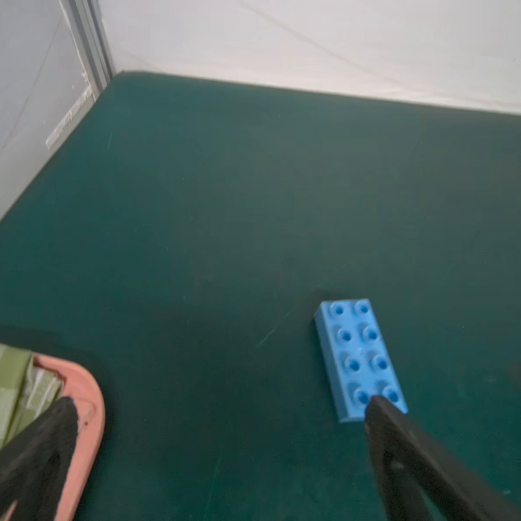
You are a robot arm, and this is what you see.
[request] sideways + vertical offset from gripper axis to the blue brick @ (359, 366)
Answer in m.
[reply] Right 0.080 m, down 0.043 m
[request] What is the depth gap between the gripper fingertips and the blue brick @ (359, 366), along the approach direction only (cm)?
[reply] 6.1 cm
